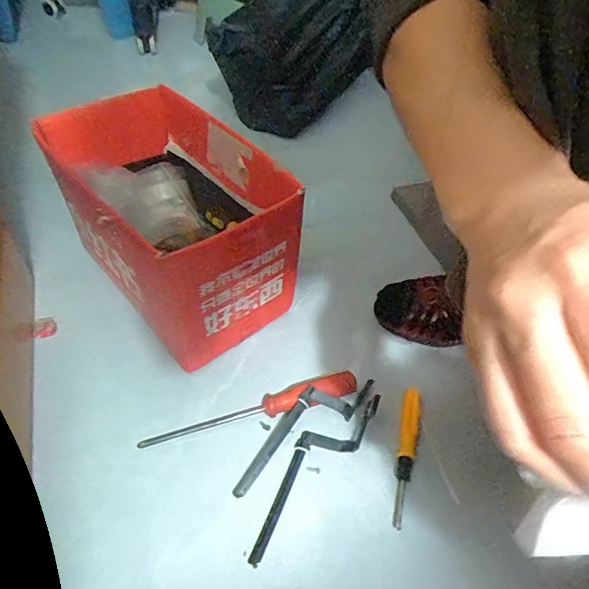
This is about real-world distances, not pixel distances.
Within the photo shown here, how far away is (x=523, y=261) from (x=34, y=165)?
720mm

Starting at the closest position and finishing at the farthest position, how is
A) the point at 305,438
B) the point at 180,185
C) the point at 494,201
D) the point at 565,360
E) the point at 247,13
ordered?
1. the point at 565,360
2. the point at 494,201
3. the point at 305,438
4. the point at 180,185
5. the point at 247,13

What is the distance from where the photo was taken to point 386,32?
0.886 m

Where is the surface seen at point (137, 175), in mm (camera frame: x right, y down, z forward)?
(-188, -142, 527)

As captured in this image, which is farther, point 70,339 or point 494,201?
point 70,339

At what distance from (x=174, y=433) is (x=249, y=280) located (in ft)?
0.545

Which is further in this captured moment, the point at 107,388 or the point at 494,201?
the point at 107,388

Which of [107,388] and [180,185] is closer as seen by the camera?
[107,388]

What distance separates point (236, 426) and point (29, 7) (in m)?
1.160

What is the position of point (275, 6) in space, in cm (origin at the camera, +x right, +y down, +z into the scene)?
(-3.0, -45.0, 69.0)

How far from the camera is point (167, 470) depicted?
426 millimetres

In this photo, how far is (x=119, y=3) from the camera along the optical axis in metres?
0.965

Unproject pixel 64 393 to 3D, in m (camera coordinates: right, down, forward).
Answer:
(-0.234, 0.101, 0.448)

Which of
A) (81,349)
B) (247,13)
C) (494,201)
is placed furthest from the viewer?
(247,13)

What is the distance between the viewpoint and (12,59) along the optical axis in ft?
3.827

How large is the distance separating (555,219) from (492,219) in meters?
0.037

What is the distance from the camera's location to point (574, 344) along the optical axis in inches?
5.31

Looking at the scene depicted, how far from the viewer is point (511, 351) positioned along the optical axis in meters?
0.150

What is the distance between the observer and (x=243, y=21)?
0.655 meters

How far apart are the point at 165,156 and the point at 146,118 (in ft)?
0.156

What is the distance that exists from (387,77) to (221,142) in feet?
0.798

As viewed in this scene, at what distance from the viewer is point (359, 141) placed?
37.05 inches

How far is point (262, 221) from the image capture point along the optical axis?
385mm
